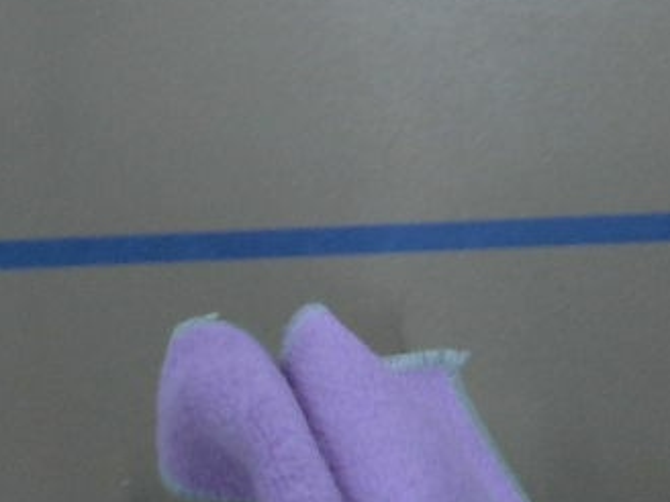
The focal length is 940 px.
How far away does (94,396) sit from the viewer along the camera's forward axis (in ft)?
1.031

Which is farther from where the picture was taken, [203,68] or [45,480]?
[203,68]

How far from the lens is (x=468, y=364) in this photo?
0.322 meters

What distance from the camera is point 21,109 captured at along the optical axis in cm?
33.0

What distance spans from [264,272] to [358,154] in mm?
54

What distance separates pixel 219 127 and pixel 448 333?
107mm

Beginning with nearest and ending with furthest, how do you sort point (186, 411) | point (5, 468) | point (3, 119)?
1. point (186, 411)
2. point (5, 468)
3. point (3, 119)

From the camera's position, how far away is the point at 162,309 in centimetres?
32.0

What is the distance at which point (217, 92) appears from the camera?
33.4 centimetres

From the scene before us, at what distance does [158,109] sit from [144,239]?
0.156ft

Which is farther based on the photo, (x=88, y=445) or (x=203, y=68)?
(x=203, y=68)

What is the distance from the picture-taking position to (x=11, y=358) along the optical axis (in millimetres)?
315

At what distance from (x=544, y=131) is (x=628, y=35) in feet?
0.159

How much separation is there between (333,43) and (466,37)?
4.8cm

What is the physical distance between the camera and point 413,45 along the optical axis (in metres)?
0.340

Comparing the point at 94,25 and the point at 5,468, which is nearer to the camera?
the point at 5,468

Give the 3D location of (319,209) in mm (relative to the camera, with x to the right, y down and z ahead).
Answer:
(-5, -15, 329)

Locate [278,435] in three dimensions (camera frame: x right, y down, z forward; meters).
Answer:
(-0.011, 0.037, 0.192)

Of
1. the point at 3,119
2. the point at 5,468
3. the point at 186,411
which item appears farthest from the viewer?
the point at 3,119

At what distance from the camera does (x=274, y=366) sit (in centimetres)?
21.3

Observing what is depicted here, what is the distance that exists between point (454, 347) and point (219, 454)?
13.3 cm

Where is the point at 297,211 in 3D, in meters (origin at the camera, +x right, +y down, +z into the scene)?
(-0.013, -0.014, 0.328)

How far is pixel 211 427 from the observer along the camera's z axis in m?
0.205
